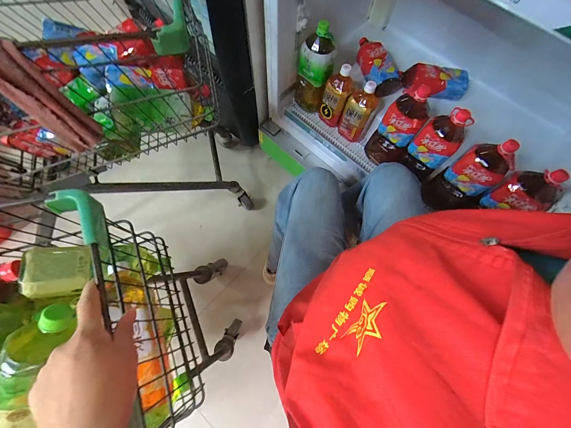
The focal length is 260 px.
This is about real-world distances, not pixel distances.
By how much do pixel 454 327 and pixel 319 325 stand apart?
0.126m

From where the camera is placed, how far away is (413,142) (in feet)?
2.471

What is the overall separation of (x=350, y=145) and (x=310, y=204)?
445mm

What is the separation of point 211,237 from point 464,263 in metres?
1.033

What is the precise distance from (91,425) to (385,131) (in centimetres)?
86.1

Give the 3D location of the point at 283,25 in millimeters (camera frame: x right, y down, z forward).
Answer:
(-4, -525, 710)

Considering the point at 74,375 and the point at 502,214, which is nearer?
the point at 74,375

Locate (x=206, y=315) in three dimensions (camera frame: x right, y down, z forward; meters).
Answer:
(-0.301, 0.387, 0.970)

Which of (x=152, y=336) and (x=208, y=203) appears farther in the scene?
(x=208, y=203)

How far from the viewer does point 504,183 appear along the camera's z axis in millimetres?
667

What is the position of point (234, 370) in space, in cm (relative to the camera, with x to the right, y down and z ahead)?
(-19.1, 58.8, 95.5)

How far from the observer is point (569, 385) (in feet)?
0.351

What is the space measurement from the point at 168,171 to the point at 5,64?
83.7cm

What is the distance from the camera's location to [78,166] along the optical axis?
623 millimetres

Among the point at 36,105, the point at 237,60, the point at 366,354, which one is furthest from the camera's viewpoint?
the point at 237,60

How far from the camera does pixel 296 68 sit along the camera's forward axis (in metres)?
0.875

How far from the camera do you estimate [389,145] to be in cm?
81.1

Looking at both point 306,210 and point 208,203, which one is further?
point 208,203

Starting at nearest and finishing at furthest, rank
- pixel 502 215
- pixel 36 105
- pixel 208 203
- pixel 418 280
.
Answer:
pixel 418 280 < pixel 502 215 < pixel 36 105 < pixel 208 203

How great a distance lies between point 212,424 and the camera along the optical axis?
34.59 inches

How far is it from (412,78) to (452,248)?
0.858 m

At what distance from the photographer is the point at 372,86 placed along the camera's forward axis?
75.7 centimetres

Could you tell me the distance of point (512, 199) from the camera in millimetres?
654
